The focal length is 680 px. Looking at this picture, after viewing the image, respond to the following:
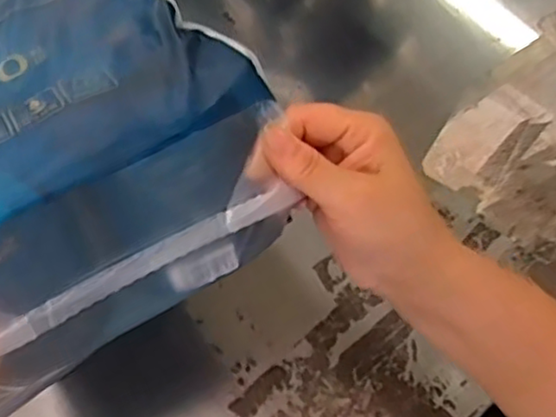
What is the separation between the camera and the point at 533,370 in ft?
1.171

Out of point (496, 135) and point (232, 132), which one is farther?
point (496, 135)

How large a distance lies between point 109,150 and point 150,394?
0.339 m

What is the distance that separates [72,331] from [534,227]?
51.9cm

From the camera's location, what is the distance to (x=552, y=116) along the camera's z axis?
2.519ft

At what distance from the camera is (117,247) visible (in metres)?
0.352

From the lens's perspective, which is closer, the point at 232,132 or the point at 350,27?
the point at 232,132

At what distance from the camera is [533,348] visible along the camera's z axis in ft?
1.167

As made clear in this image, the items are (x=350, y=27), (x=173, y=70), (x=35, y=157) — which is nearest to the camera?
(x=35, y=157)

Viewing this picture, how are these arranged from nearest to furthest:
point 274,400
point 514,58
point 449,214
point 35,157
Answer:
point 35,157 < point 274,400 < point 449,214 < point 514,58

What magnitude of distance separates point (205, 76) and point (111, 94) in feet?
0.162

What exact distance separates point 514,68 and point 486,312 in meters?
0.515

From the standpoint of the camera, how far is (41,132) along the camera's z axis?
32.5 centimetres

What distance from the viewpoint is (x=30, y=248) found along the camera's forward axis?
0.306 meters

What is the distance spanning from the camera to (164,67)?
349 millimetres

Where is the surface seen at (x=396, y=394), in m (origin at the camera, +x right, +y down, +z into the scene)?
(0.103, 0.164, 0.627)

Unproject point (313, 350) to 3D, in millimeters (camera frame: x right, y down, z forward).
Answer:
(31, 129, 634)

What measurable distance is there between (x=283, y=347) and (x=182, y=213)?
0.323m

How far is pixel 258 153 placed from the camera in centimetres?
33.0

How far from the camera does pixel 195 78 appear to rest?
1.098 feet

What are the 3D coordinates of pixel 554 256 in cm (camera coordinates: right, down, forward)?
(26.9, 4.6, 71.2)

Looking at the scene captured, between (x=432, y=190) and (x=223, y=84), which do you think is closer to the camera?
(x=223, y=84)

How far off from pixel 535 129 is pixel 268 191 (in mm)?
512
